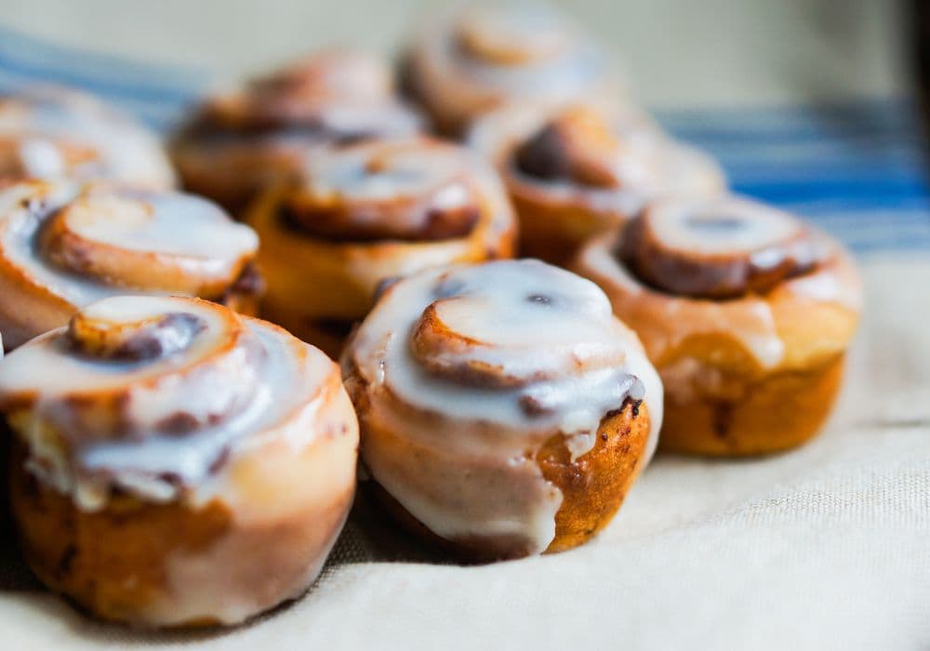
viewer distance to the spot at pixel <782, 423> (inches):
14.9
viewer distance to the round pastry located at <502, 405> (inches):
12.2
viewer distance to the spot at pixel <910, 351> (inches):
16.9
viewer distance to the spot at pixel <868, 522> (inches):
12.7
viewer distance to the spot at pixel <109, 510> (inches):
11.3
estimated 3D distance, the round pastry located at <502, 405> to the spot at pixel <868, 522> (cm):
7.9
